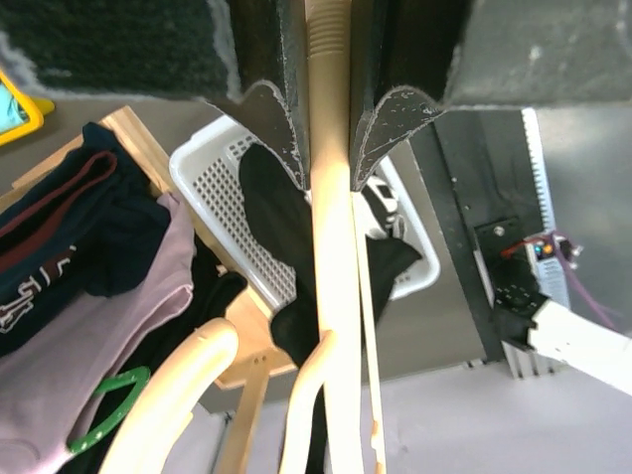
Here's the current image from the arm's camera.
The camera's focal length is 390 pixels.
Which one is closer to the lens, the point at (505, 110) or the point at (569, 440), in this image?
The point at (505, 110).

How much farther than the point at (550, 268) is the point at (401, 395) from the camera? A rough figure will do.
Roughly 26 cm.

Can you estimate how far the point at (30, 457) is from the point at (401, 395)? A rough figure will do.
Roughly 78 cm.

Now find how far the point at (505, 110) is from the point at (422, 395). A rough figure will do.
Roughly 65 cm.

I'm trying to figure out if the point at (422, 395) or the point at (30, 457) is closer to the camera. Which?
The point at (30, 457).

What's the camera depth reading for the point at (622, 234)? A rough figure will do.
Roughly 61 cm.

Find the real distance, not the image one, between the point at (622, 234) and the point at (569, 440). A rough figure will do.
Roughly 38 cm.

